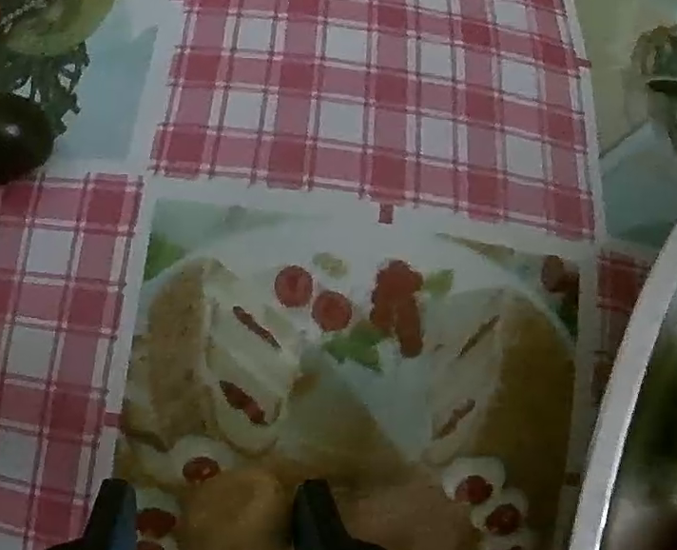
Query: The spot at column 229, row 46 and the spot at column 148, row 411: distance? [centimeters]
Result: 10.4 cm
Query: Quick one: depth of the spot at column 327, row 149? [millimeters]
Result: 152 mm
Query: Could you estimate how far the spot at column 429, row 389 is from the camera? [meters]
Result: 0.139 m
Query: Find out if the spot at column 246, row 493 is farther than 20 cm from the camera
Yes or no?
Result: no
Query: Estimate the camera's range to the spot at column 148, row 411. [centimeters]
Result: 13.0 cm
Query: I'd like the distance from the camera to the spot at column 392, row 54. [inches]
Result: 6.4 in
